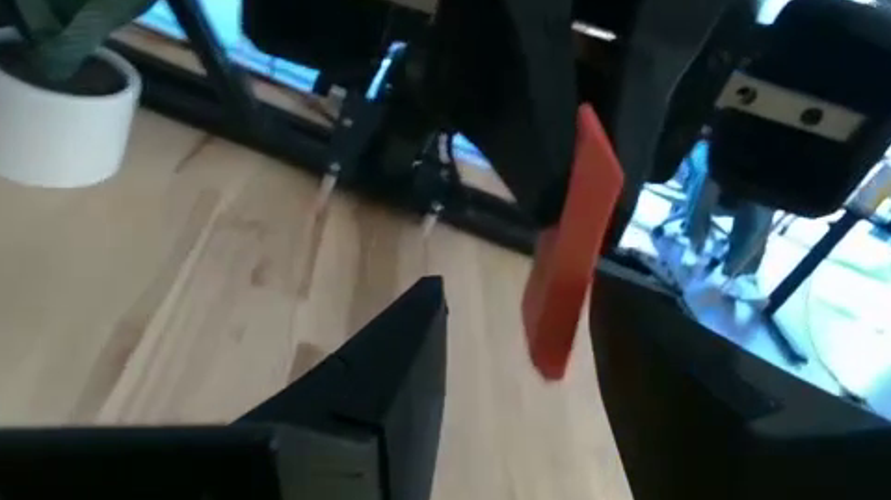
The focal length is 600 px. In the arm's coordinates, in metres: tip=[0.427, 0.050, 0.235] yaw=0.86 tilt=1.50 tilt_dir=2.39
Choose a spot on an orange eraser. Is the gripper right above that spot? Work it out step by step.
Orange eraser: pixel (564, 250)
Going straight down, the gripper lands at: (531, 298)
Gap right in the image ≈ 0.001 m
Gap up in the image ≈ 0.002 m
Image right, in the arm's axes = (cos(yaw), sin(yaw)) = (cos(0.86), sin(0.86)) = (0.652, 0.758)
Image up, in the arm's axes = (-sin(yaw), cos(yaw)) = (-0.758, 0.652)
Move = gap right · image right + gap up · image up = 0.001 · (0.652, 0.758) + 0.002 · (-0.758, 0.652) = (-0.001, 0.002) m
New position = tip + move = (0.427, 0.050) + (-0.001, 0.002) = (0.426, 0.052) m
Distance to move = √((-0.001)² + 0.002²) = 0.002 m
Lined up (within 0.02 m)? 0.002 < 0.02, so yes
